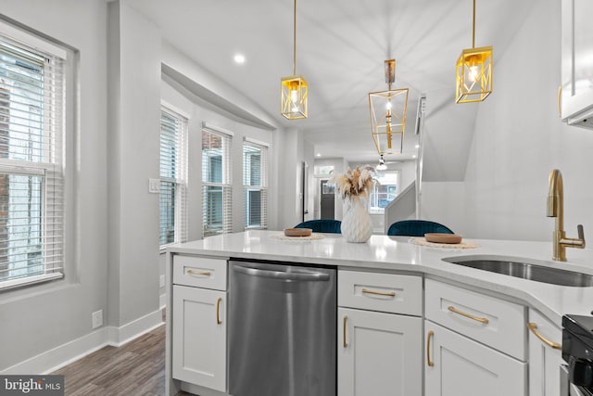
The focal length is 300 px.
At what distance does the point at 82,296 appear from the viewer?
2250mm

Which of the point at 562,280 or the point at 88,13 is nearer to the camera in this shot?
the point at 562,280

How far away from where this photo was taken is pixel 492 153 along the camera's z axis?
11.5ft

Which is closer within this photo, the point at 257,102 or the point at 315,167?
the point at 257,102

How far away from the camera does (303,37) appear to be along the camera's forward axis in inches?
116

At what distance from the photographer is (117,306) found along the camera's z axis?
2.41m

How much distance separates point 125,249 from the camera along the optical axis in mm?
2461

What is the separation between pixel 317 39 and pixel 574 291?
112 inches

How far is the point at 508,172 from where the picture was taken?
2.98 m

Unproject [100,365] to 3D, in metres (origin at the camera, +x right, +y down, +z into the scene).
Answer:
(-1.35, 1.16, 2.11)

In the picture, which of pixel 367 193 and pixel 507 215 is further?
pixel 507 215

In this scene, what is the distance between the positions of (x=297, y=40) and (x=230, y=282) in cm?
247

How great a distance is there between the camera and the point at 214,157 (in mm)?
4473

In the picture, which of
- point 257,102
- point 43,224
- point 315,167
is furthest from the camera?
point 315,167

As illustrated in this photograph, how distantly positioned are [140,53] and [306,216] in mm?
6044

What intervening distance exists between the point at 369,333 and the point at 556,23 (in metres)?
2.43

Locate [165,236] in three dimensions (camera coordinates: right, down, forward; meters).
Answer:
(-1.49, 0.43, 3.45)

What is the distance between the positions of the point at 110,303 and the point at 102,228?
1.98ft

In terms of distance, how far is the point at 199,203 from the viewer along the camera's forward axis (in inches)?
157

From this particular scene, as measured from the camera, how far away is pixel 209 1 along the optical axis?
8.08ft

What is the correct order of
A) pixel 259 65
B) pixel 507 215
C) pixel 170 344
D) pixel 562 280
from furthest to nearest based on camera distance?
pixel 259 65
pixel 507 215
pixel 170 344
pixel 562 280

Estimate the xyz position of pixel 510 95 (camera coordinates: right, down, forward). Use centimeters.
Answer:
(209, -100, 299)

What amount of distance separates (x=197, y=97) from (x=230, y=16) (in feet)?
5.06
